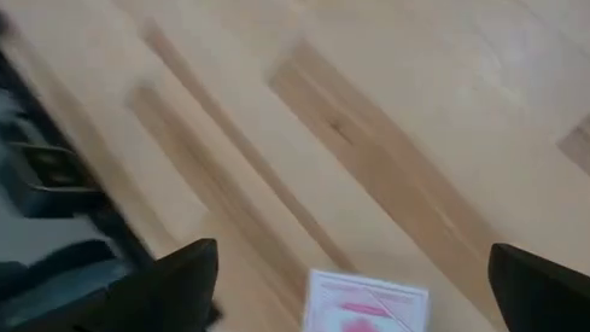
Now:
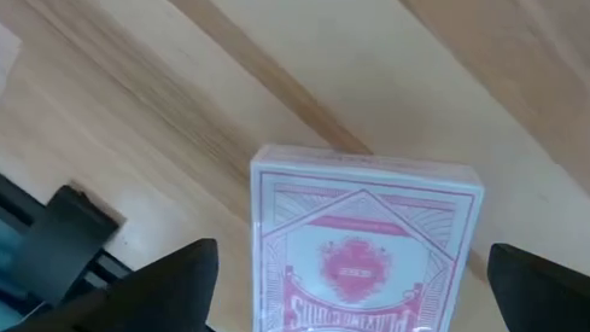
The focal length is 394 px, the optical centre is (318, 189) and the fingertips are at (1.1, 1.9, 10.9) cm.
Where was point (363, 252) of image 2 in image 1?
[365, 327]
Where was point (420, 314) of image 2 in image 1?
out of view
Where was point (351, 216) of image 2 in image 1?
[359, 303]
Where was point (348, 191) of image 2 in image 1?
[358, 288]
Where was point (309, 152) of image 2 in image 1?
[337, 271]
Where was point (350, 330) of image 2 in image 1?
out of view
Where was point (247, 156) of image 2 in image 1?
[303, 277]
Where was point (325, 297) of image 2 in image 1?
out of view
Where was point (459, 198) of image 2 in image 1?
[415, 296]
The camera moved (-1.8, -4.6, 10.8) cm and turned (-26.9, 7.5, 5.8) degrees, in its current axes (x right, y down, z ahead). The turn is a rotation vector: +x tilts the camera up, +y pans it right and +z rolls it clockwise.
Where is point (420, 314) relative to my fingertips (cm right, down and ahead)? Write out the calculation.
Same point in image 1: out of view, so can't triangulate
Estimated depth ≈ 12.2 cm
Right of the camera = (x - centre x) * depth / focal length = (420 - 318) * 12.2 / 394 = 3.2 cm
Down from the camera = (y - centre y) * depth / focal length = (314 - 189) * 12.2 / 394 = 3.9 cm
From the fingertips = (right, down, depth) - fingertips = (3.2, 3.9, 12.2) - (1.1, 1.9, 10.9) = (2.1, 2.0, 1.3) cm
Would closing now pinch that exact spot? no
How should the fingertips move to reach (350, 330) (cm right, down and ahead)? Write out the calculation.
Same point in image 1: out of view, so can't triangulate
Estimated depth ≈ 13.0 cm
Right of the camera = (x - centre x) * depth / focal length = (350 - 318) * 13.0 / 394 = 1.1 cm
Down from the camera = (y - centre y) * depth / focal length = (330 - 189) * 13.0 / 394 = 4.7 cm
From the fingertips = (right, down, depth) - fingertips = (1.1, 4.7, 13.0) - (1.1, 1.9, 10.9) = (0.0, 2.8, 2.1) cm
Would closing now pinch that exact spot? no
